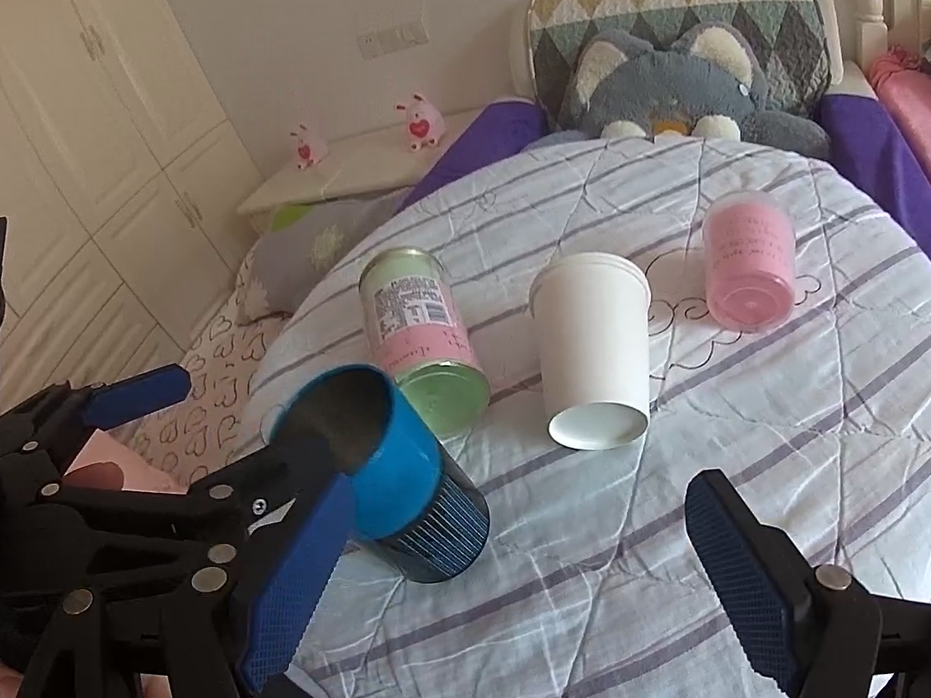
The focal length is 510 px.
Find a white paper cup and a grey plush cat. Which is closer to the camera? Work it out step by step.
White paper cup: at (592, 297), depth: about 27.2 cm
Grey plush cat: at (702, 89), depth: about 82.5 cm
Depths: 27.2 < 82.5
Closer: white paper cup
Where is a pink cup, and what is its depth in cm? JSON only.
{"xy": [748, 231], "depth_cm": 27.9}
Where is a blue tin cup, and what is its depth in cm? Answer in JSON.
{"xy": [423, 513], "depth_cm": 20.6}
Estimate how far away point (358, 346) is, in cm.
39.8
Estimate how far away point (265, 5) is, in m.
1.313
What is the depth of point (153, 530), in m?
0.103
